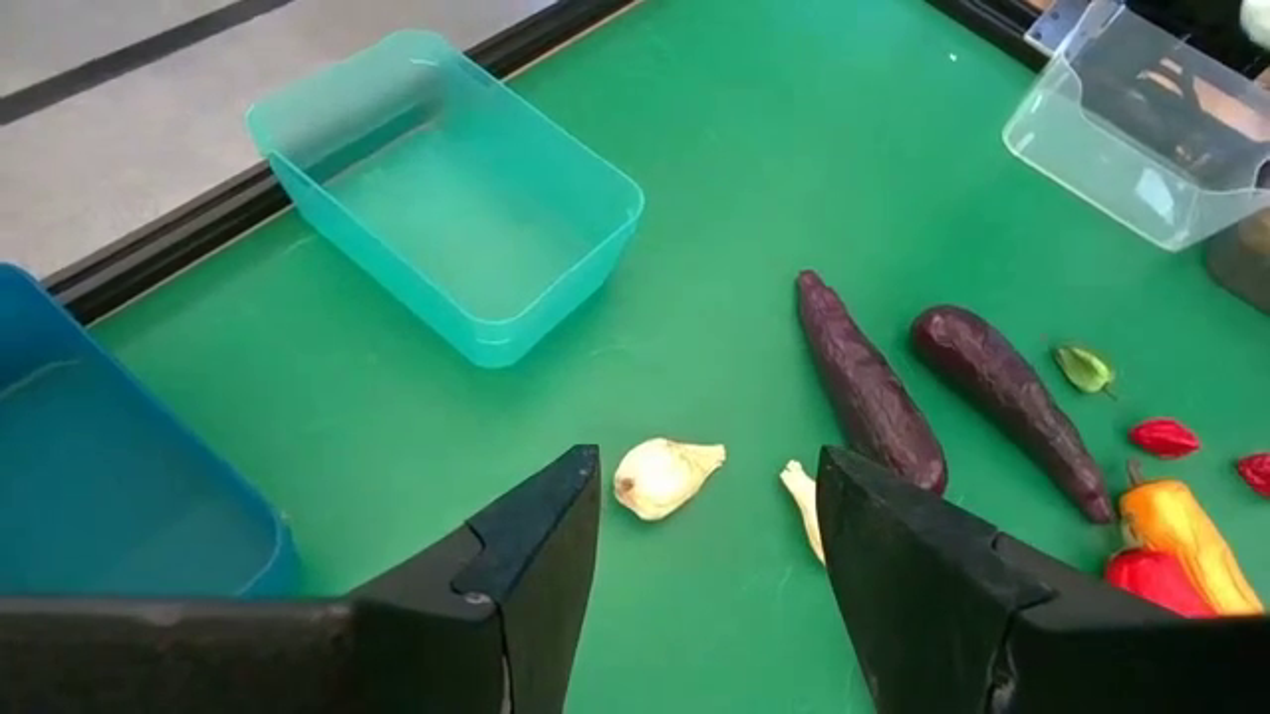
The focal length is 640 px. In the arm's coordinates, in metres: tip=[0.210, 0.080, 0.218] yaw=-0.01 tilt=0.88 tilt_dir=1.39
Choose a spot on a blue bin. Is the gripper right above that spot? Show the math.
Blue bin: at (133, 518)
Going straight down, the gripper lands at: (564, 633)
Offset right in the image ≈ -0.192 m
Offset up in the image ≈ 0.040 m
Image right, in the arm's axes = (cos(yaw), sin(yaw)) = (cos(-0.01), sin(-0.01)) = (1.000, -0.010)
Image up, in the arm's axes = (-sin(yaw), cos(yaw)) = (0.010, 1.000)
Move = offset right × image right + offset up × image up = -0.192 × (1.000, -0.010) + 0.040 × (0.010, 1.000) = (-0.192, 0.042) m
Goal = tip + move = (0.210, 0.080) + (-0.192, 0.042) = (0.018, 0.122) m
Length of the move = √((-0.192)² + 0.042²) = 0.197 m
Lined up (within 0.02 m)? 0.197 ≥ 0.02, so no
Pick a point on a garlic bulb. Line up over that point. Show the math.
Garlic bulb: at (667, 467)
Going straight down, the gripper lands at: (564, 633)
Offset right in the image ≈ 0.043 m
Offset up in the image ≈ 0.073 m
Image right, in the arm's axes = (cos(yaw), sin(yaw)) = (cos(-0.01), sin(-0.01)) = (1.000, -0.010)
Image up, in the arm's axes = (-sin(yaw), cos(yaw)) = (0.010, 1.000)
Move = offset right × image right + offset up × image up = 0.043 × (1.000, -0.010) + 0.073 × (0.010, 1.000) = (0.044, 0.073) m
Goal = tip + move = (0.210, 0.080) + (0.044, 0.073) = (0.254, 0.153) m
Length of the move = √(0.044² + 0.073²) = 0.085 m
Already lined up (within 0.02 m)? 0.085 ≥ 0.02, so no
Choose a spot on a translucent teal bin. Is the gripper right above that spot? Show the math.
Translucent teal bin: at (451, 189)
Going straight down, the gripper lands at: (564, 633)
Offset right in the image ≈ -0.088 m
Offset up in the image ≈ 0.254 m
Image right, in the arm's axes = (cos(yaw), sin(yaw)) = (cos(-0.01), sin(-0.01)) = (1.000, -0.010)
Image up, in the arm's axes = (-sin(yaw), cos(yaw)) = (0.010, 1.000)
Move = offset right × image right + offset up × image up = -0.088 × (1.000, -0.010) + 0.254 × (0.010, 1.000) = (-0.085, 0.255) m
Goal = tip + move = (0.210, 0.080) + (-0.085, 0.255) = (0.125, 0.335) m
Length of the move = √((-0.085)² + 0.255²) = 0.269 m
Lined up (within 0.02 m)? 0.269 ≥ 0.02, so no
